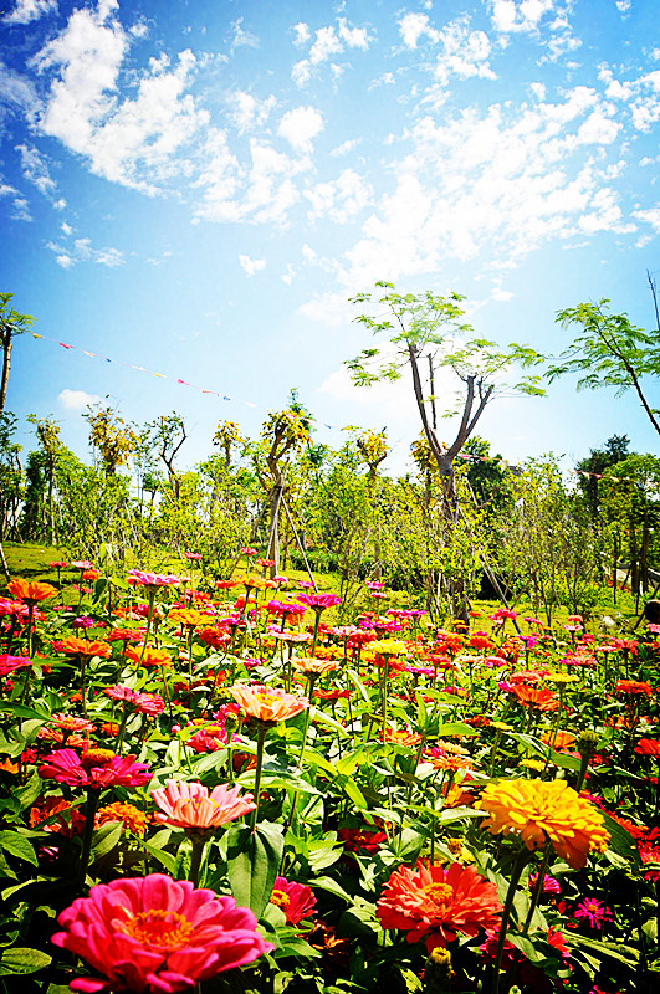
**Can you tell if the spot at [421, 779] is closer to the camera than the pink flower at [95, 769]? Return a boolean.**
False

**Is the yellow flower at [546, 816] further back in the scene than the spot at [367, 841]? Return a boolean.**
False

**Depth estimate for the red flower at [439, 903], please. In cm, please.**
Roughly 36.2 cm

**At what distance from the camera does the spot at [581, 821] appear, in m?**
Roughly 0.337 m

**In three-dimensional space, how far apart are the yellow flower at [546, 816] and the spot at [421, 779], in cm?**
Roughly 23.9 cm

